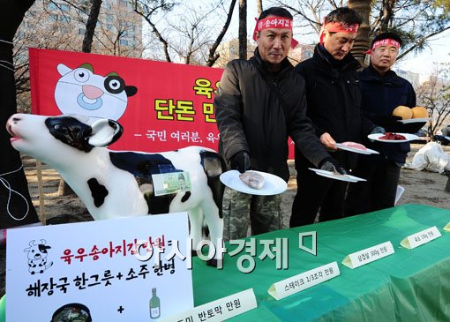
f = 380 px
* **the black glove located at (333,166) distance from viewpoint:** 1.73 meters.
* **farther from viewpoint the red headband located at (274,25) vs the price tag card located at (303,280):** The red headband.
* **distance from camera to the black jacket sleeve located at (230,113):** 1.75 meters.
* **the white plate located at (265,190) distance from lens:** 1.36 meters.
